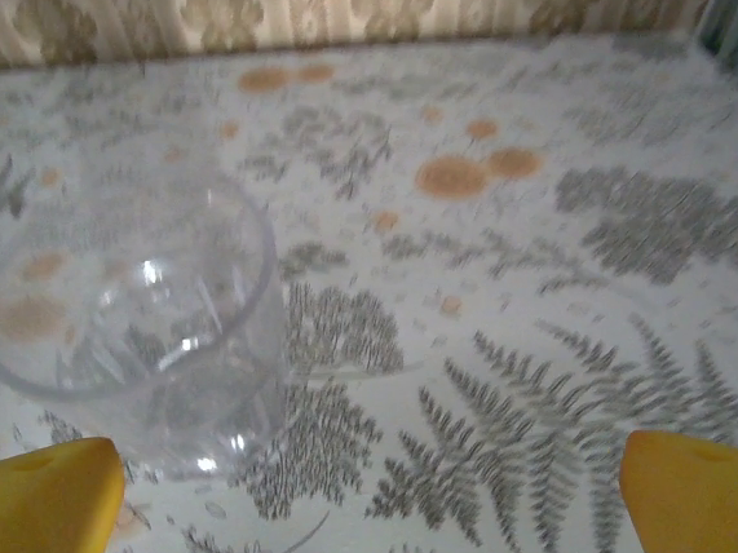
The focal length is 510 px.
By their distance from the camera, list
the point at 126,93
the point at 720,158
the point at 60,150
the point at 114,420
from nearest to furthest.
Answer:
1. the point at 114,420
2. the point at 720,158
3. the point at 60,150
4. the point at 126,93

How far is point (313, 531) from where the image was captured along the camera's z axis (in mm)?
180

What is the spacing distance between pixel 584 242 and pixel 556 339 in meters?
0.066

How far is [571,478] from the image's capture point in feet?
0.615

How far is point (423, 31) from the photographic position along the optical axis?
0.426m

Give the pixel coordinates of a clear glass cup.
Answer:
(129,308)

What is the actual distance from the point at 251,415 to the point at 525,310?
13.3 cm

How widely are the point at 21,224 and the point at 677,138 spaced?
0.404 meters

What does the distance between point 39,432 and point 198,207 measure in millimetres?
115

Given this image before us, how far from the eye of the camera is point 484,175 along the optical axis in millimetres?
302

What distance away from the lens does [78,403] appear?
11.9cm

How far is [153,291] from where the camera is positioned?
22.7 cm

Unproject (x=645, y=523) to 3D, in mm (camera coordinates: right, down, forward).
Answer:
(48, 43, 88)

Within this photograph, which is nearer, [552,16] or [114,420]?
[114,420]

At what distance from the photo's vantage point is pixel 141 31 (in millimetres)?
413

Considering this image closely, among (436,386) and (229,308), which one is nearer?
(436,386)

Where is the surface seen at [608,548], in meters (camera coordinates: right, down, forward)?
(0.081, 0.093, 0.172)

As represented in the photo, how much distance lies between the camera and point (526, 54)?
0.392 metres
